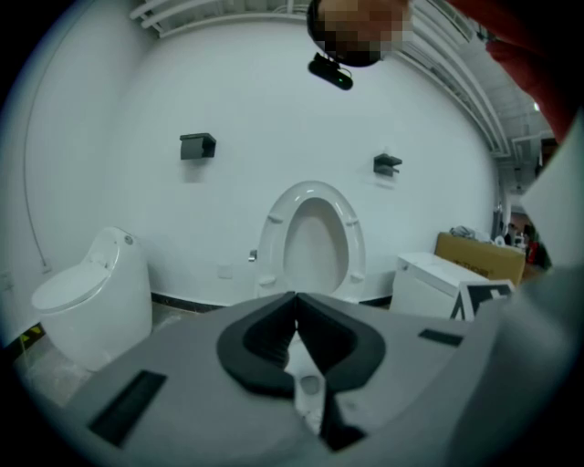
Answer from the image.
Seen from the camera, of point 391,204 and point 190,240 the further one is point 391,204.
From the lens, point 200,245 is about 694 mm away.
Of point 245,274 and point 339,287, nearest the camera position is point 339,287.
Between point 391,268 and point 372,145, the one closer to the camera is point 372,145.
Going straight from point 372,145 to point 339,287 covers 874 mm.
